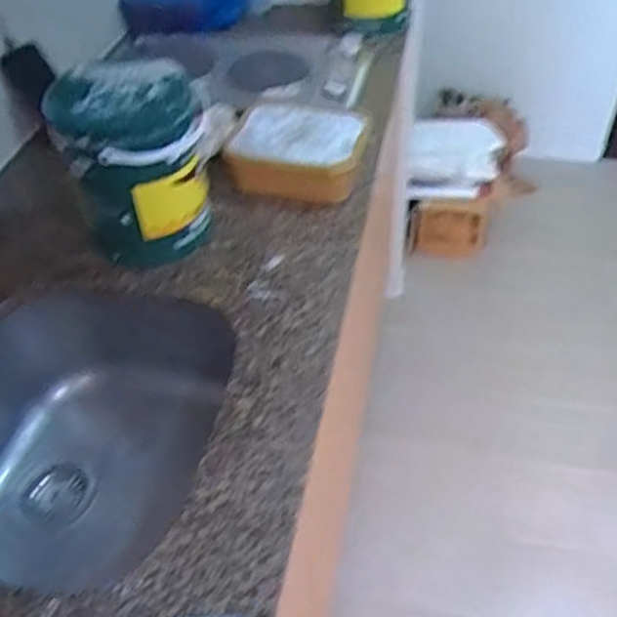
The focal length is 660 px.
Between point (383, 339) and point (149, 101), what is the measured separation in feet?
4.06

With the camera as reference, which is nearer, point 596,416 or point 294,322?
point 294,322

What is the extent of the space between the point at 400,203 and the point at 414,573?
1.02m

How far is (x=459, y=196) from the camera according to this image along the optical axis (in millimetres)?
2029

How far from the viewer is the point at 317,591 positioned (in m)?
1.05

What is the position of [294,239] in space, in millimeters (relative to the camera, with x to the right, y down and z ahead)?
(-20, -95, 906)

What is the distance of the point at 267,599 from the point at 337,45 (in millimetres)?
984

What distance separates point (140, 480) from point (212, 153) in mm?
489

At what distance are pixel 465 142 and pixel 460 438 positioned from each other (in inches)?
34.43

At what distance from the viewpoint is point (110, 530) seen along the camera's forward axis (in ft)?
3.02

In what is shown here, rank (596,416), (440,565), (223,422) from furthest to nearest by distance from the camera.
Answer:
(596,416)
(440,565)
(223,422)

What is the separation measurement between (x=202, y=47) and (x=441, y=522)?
117.2cm

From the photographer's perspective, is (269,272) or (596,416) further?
(596,416)

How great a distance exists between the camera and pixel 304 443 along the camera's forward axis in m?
0.68

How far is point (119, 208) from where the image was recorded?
2.704 ft

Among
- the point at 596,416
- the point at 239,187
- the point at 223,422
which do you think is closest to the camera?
the point at 223,422

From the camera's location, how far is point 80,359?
100.8cm

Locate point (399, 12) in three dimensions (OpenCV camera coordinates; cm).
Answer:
(17.6, -57.3, 126.7)

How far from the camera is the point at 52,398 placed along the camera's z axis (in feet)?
3.16

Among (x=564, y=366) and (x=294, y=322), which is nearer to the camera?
(x=294, y=322)

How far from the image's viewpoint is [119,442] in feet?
3.22

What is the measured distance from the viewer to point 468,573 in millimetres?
1468

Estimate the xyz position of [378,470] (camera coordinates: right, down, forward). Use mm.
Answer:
(167, 387, 1570)
